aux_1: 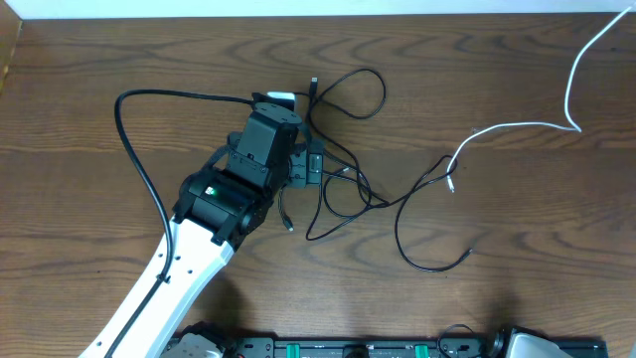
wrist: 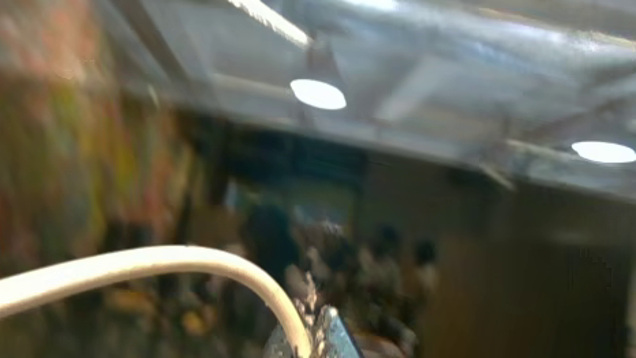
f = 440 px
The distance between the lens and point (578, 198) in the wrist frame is 263 centimetres.
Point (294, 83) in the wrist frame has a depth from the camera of 245 centimetres.
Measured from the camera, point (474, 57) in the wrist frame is 235 centimetres away.
